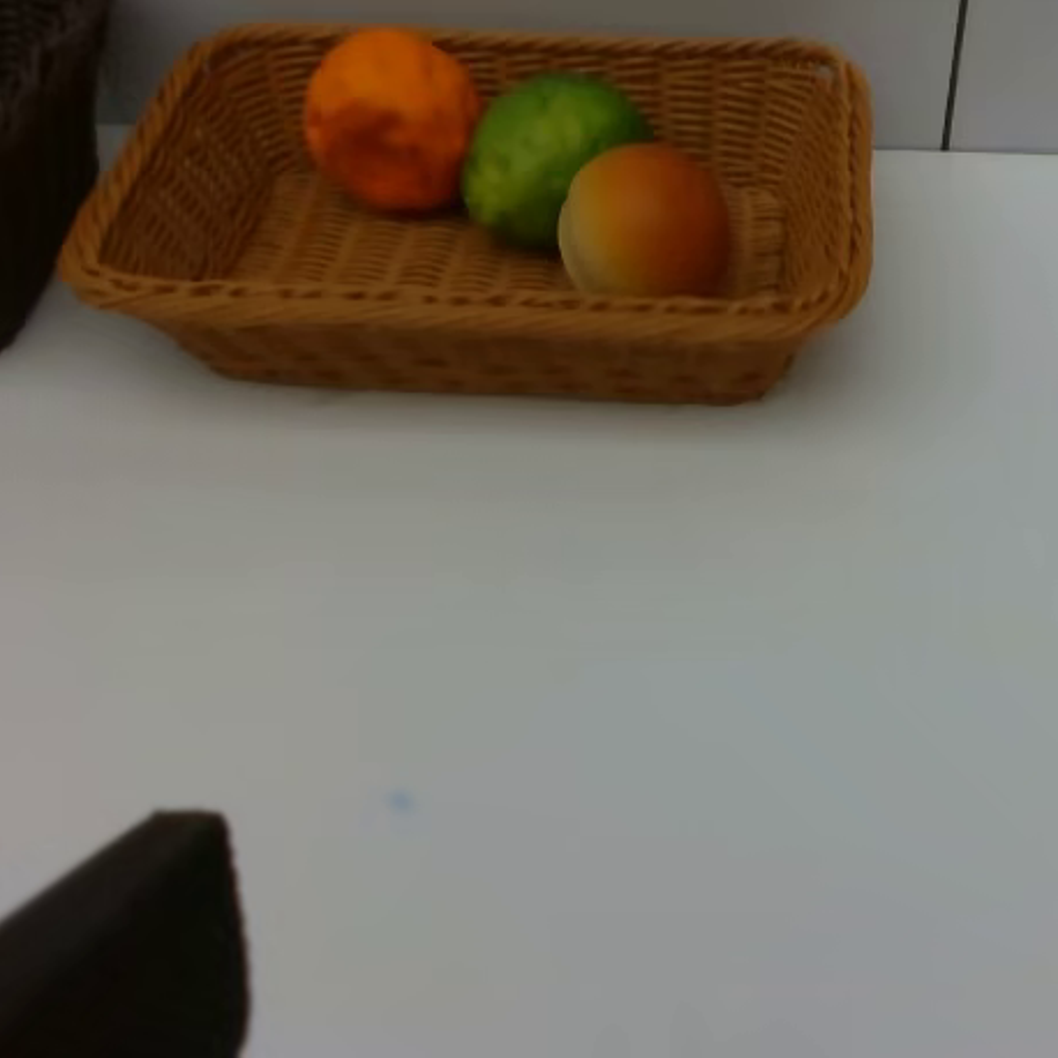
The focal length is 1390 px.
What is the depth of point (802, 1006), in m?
0.389
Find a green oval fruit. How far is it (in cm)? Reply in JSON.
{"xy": [546, 155], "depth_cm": 56.4}
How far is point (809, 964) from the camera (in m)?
0.398
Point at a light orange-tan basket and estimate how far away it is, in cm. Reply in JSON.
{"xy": [453, 343], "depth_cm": 51.9}
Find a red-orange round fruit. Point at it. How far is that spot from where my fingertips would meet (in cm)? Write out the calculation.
Where the fingertips would meet: pixel (779, 870), depth: about 12.0 cm
Red-orange round fruit: pixel (647, 220), depth: about 52.8 cm
Ahead = object depth - fingertip depth = 52.8 - 12.0 = 40.8 cm
Right of the fingertips: about -3.4 cm
Down from the fingertips: about -14.2 cm
Straight-line distance = sqrt(ahead^2 + right^2 + down^2) = sqrt(40.8^2 + (-3.4)^2 + (-14.2)^2) = 43.3 cm
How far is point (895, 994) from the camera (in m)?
0.392
